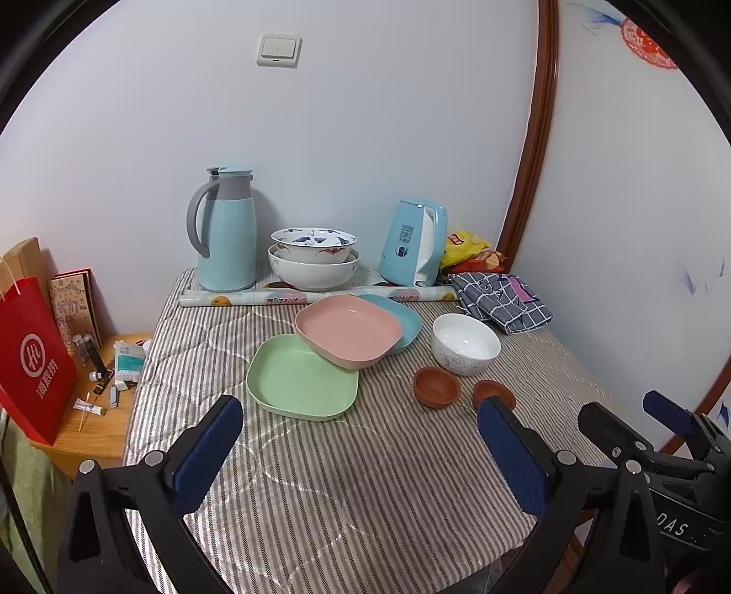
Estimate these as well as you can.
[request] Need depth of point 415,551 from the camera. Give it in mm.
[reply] Looks like 204 millimetres.
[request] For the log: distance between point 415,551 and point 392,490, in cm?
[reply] I get 7.7 centimetres.
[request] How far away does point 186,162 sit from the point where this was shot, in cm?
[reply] Its depth is about 44.9 centimetres.
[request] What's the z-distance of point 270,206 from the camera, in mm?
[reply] Depth: 583 millimetres.
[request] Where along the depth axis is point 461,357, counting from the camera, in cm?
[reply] Approximately 39.3 centimetres.
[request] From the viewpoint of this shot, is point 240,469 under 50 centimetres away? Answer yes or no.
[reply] yes
